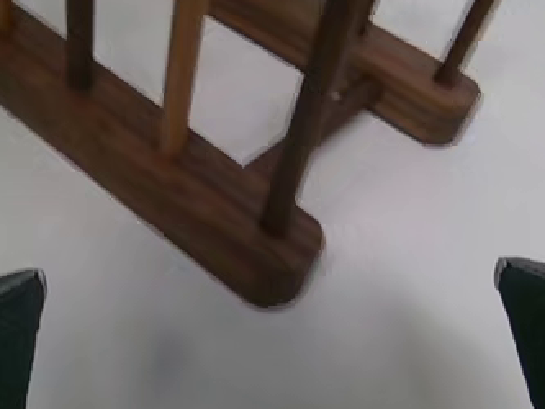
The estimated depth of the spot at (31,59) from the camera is 19.8 cm.
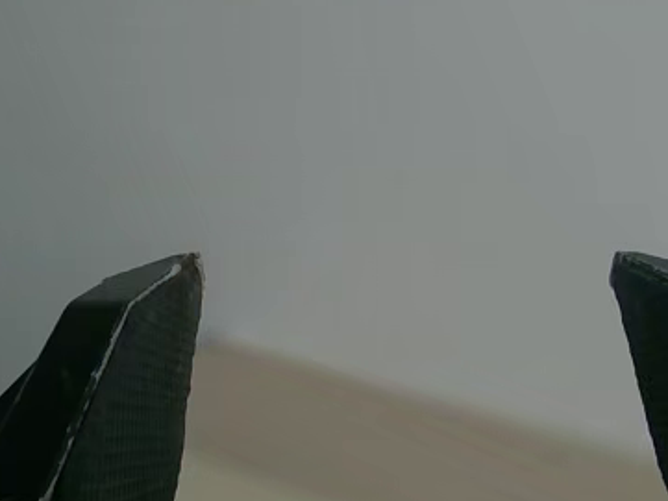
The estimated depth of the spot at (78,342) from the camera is 7.1 cm.
